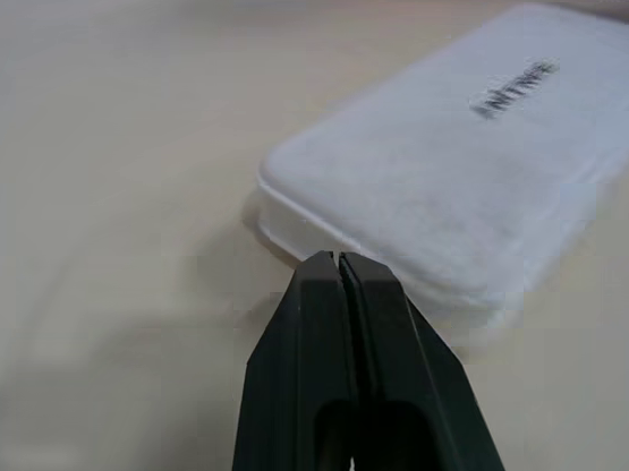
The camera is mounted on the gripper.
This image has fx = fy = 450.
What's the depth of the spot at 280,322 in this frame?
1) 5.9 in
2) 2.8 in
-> 2
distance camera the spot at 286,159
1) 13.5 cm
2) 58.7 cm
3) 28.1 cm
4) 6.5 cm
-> 1
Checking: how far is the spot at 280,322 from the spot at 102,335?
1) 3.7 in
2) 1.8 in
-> 1
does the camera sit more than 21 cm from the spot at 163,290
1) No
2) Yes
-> 1
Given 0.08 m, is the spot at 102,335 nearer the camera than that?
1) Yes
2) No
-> 2
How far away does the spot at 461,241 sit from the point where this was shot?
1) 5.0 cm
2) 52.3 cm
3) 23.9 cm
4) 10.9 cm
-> 4
